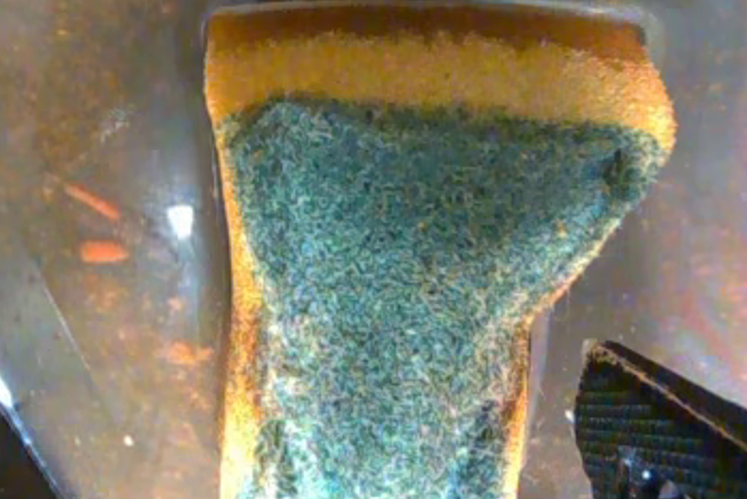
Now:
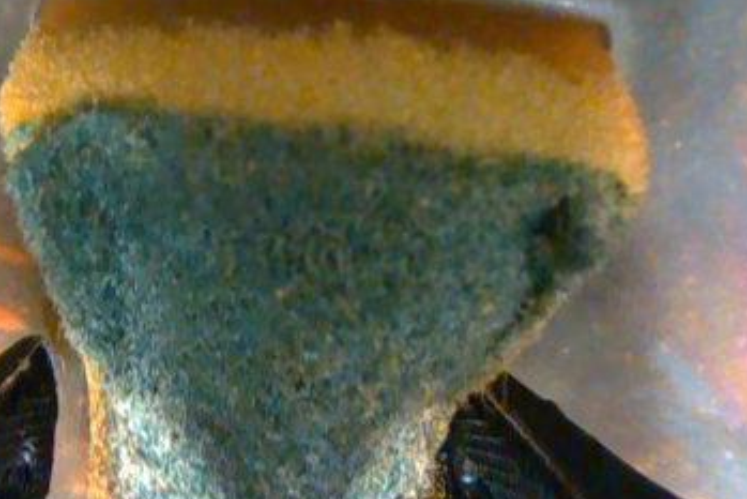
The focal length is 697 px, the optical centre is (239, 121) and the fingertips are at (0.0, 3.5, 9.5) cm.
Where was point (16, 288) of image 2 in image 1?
[115, 233]
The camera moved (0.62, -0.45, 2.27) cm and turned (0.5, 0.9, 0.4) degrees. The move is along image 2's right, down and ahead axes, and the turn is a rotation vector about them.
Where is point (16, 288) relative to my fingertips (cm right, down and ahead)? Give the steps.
Same point in image 1: (115, 233)
Lens distortion: small
With the camera's turn undone = (115, 233) rotated by (-0.5, -0.9, -0.4) degrees = (104, 240)
Disparity in x = 104 - 16 = 88 px
Pixels from centre = 104 - 239 = -135 px
Depth = (focal length * move right - pixels from centre * move ahead) / disparity = (697 * 0.62 - (-135) * 2.27) / 88 = (432.14 - (-306.45)) / 88 = 738.59 / 88 = 8.4 cm
Right of the camera = (x - centre x) * depth / focal length = (16 - 239) * 8.4 / 697 = -2.7 cm
Down from the camera = (y - centre y) * depth / focal length = (288 - 121) * 8.4 / 697 = 2.0 cm
Offset = (right, down, depth) - fingertips = (-2.7, 2.0, 8.4) - (0.0, 3.5, 9.5) = (-2.7, -1.5, -1.1) cm
Would the fingertips close on that exact spot? maybe
